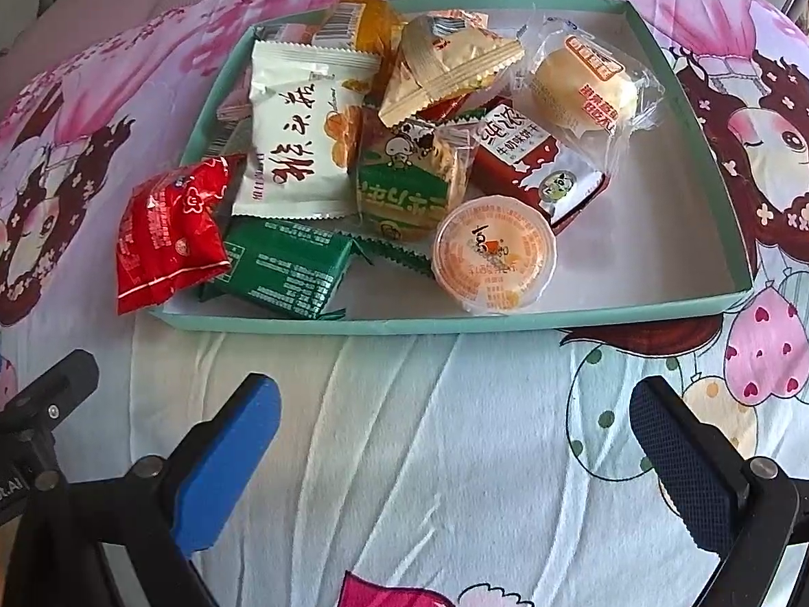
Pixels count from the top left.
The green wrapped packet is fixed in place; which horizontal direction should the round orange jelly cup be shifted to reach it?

left

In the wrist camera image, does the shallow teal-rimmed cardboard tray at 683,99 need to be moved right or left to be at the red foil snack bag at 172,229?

left

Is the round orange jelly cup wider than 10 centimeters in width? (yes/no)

No

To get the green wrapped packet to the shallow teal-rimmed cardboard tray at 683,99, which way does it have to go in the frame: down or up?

up

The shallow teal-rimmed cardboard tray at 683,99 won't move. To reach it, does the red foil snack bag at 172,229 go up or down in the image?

up

